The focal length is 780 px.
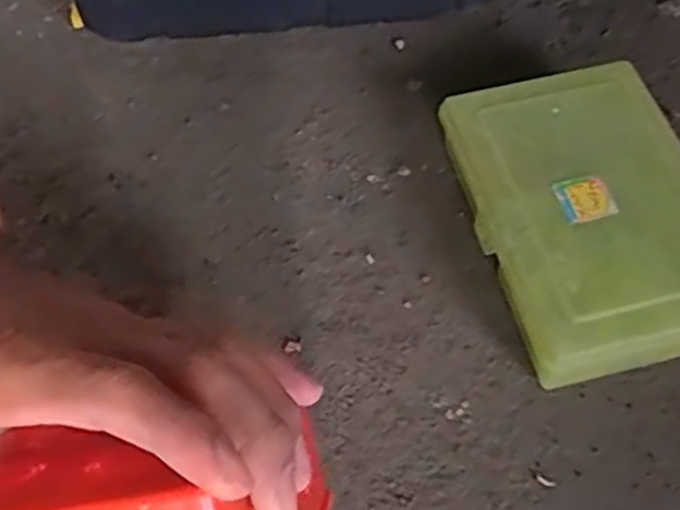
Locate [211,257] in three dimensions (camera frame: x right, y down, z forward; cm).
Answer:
(-6.9, 0.1, 42.2)

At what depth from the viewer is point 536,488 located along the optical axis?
0.351 metres

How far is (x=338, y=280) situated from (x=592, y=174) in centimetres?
14.1

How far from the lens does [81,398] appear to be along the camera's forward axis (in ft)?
0.678

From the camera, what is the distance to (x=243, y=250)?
1.395ft

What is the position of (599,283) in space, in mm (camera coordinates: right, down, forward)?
(119, 13, 354)

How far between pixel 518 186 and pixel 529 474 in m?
0.140

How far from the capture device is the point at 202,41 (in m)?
0.512

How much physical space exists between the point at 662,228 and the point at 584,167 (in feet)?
0.165

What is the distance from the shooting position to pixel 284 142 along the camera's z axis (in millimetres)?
470

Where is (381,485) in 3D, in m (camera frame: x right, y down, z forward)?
(0.019, 0.104, 0.353)

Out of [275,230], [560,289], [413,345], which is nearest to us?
[560,289]

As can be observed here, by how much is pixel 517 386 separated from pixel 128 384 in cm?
22.6

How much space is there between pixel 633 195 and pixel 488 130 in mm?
82

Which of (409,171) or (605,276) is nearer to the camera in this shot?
(605,276)

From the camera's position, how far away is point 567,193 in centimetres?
38.2

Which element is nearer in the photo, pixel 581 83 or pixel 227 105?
pixel 581 83

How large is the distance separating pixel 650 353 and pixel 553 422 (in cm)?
5.5

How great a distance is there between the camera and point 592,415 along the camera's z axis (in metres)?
0.368

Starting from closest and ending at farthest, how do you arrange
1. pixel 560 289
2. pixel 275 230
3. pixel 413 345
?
pixel 560 289
pixel 413 345
pixel 275 230

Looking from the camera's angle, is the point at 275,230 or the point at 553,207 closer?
the point at 553,207

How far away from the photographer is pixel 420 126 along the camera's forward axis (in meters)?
0.480

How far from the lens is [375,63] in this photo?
510 millimetres
